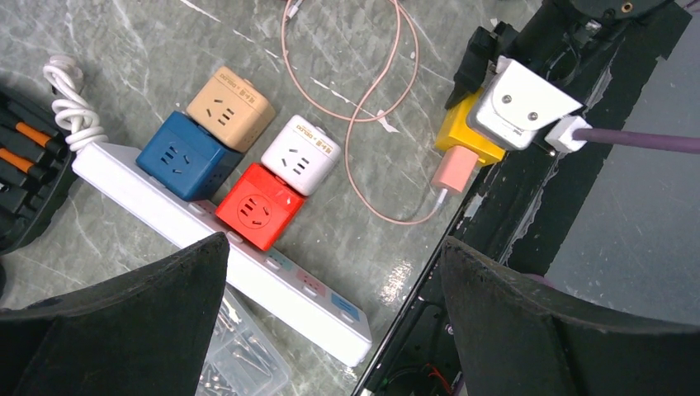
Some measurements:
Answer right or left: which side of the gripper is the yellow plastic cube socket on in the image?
right
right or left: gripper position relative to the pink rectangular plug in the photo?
left
